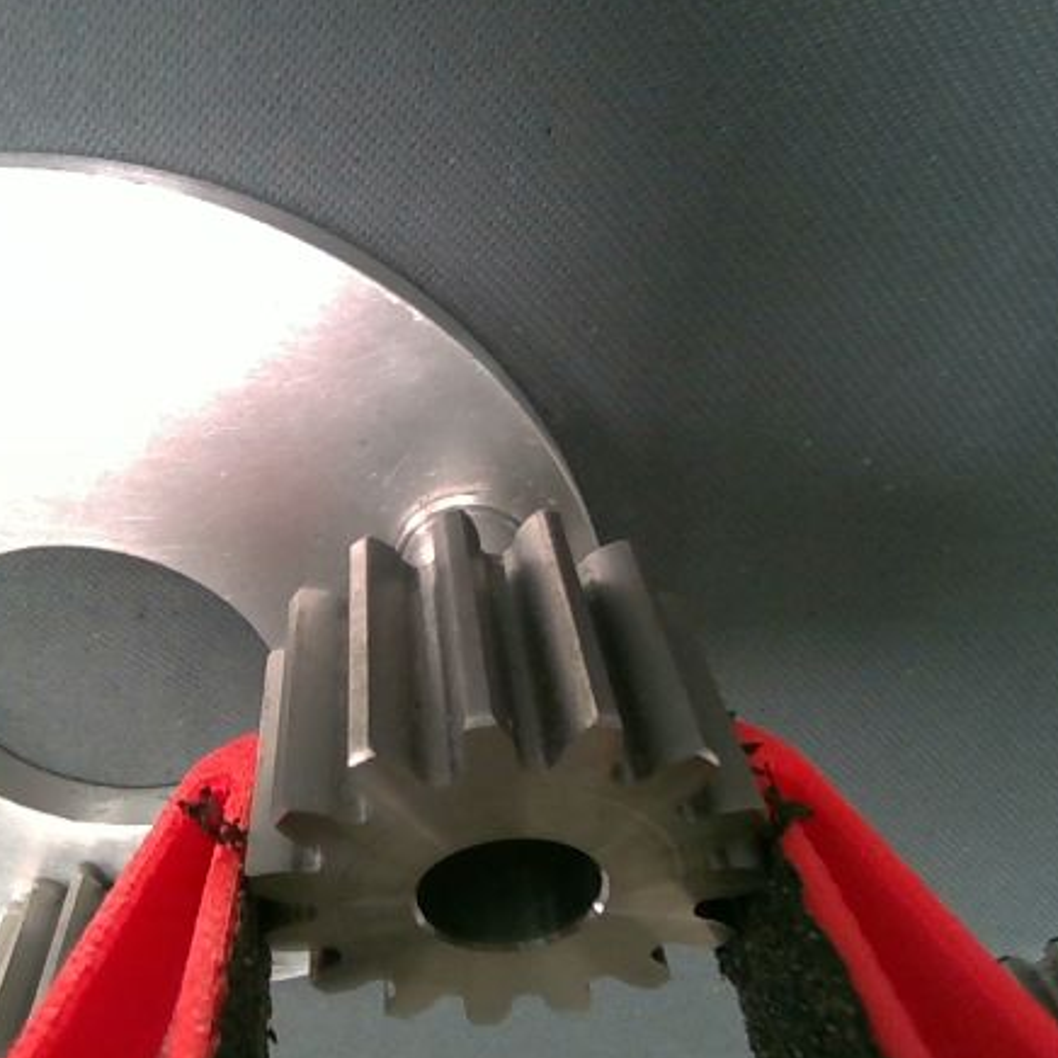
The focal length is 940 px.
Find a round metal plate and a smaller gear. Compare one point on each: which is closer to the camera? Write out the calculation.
Round metal plate: pixel (15, 350), depth ≈ 9.1 cm
Smaller gear: pixel (505, 792), depth ≈ 6.9 cm
Comparison: 6.9 < 9.1
Closer: smaller gear
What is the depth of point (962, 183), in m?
0.093
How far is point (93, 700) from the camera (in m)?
0.128
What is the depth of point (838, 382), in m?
0.104
